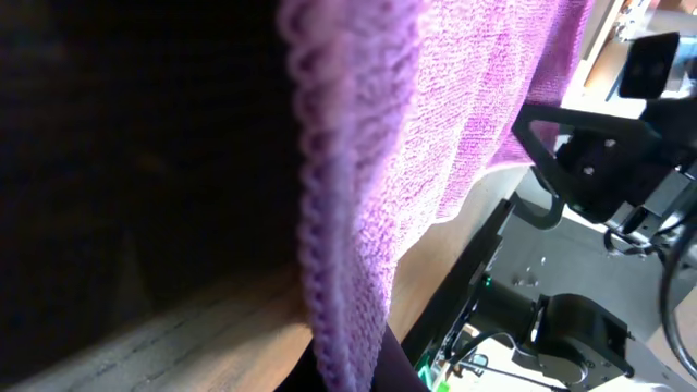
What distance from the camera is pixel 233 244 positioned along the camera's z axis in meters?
0.065

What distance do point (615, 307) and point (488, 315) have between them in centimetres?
315.4

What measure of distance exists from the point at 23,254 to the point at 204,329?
3.7cm

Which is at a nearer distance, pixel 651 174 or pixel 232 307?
pixel 232 307

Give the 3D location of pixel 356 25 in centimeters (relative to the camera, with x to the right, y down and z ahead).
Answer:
(0.1, -3.1, 6.3)

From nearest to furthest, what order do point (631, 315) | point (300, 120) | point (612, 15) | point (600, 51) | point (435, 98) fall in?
point (300, 120) < point (435, 98) < point (612, 15) < point (600, 51) < point (631, 315)

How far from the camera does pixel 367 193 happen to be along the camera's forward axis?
8.5cm

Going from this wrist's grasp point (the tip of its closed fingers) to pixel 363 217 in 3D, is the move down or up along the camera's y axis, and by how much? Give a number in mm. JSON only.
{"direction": "up", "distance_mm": 29}

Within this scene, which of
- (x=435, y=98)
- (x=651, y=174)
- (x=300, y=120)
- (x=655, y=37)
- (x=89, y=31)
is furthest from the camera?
(x=655, y=37)

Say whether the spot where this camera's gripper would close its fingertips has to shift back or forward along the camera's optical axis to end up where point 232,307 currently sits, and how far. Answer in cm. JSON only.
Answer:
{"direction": "back", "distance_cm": 2.1}

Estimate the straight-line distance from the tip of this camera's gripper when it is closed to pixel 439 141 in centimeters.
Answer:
7.1

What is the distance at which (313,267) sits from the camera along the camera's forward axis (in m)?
0.080

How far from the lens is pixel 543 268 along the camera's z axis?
299.7 cm

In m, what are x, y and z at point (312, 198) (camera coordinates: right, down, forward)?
(-0.008, 0.000, 0.074)

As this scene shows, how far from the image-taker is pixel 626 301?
274.0 centimetres

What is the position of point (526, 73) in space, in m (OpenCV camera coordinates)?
(0.096, -0.067, 0.192)

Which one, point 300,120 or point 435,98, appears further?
point 435,98

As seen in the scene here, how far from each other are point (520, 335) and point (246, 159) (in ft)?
1.312

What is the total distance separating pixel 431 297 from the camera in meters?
0.347

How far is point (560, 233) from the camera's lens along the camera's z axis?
299.3 cm

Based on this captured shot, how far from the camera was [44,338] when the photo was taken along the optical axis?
0.044 meters

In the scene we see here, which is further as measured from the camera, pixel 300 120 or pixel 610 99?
pixel 610 99

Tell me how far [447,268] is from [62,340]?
0.341 metres

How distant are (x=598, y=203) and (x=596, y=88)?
1.027m

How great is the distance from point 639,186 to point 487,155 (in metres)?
0.110

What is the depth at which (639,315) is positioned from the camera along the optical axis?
2.692 metres

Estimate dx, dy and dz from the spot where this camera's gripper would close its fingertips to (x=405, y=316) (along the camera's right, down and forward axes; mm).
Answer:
(44, 60, 182)
